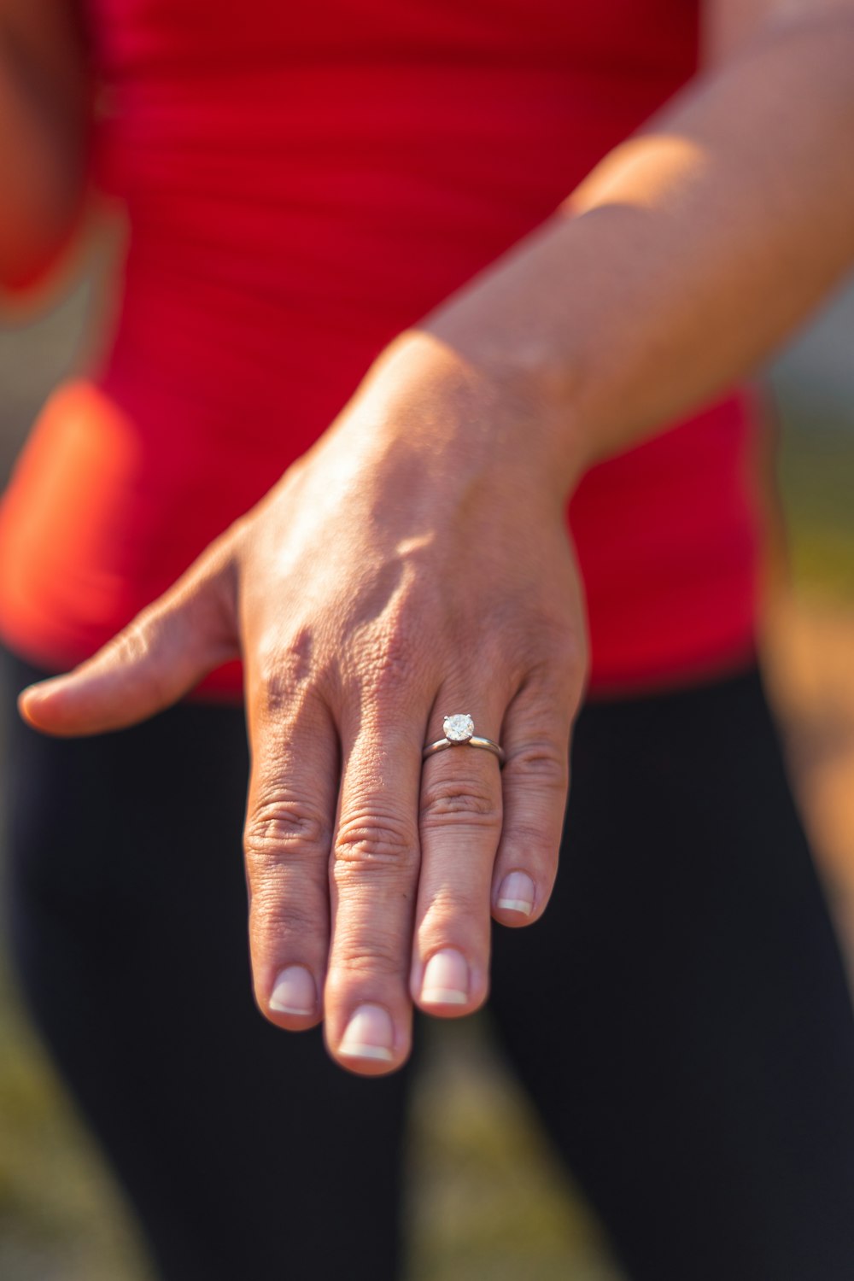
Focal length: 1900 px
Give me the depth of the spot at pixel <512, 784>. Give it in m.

It's roughly 0.489 metres from the lens.

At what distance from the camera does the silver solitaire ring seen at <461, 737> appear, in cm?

The silver solitaire ring seen at <461, 737> sits about 48.5 centimetres away.

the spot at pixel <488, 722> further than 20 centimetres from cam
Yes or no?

yes

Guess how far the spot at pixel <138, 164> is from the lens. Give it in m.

I'd estimate 0.690 metres.

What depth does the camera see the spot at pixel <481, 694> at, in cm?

Estimated at 49.0 centimetres.

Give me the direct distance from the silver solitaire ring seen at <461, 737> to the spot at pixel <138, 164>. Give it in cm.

roughly 30.6 centimetres

